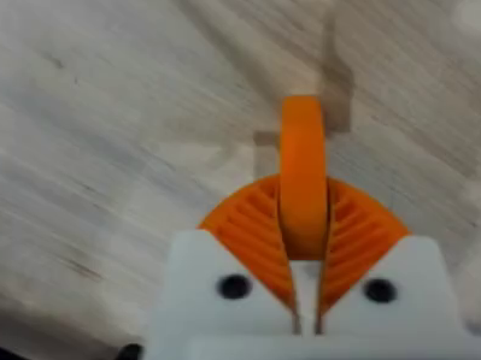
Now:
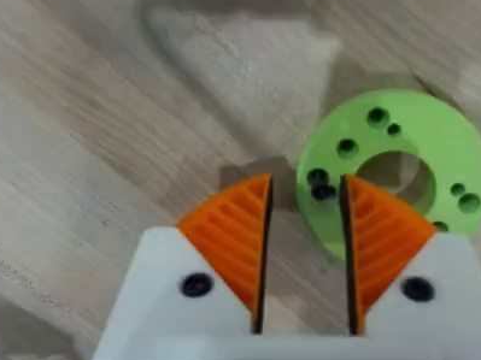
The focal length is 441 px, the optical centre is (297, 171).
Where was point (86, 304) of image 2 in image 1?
out of view
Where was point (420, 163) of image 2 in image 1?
out of view
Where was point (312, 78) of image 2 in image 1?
out of view
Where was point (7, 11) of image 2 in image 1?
out of view
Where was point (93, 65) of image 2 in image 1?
out of view
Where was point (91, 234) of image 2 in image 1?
out of view
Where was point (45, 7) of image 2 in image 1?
out of view
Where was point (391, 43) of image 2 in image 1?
out of view
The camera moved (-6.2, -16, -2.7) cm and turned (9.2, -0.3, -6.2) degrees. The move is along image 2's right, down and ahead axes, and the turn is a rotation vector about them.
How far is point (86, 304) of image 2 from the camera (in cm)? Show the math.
Same point in image 1: out of view, so can't triangulate
Estimated depth: about 25.7 cm
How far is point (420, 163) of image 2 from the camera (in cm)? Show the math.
Same point in image 1: out of view, so can't triangulate
Estimated depth: about 21.4 cm
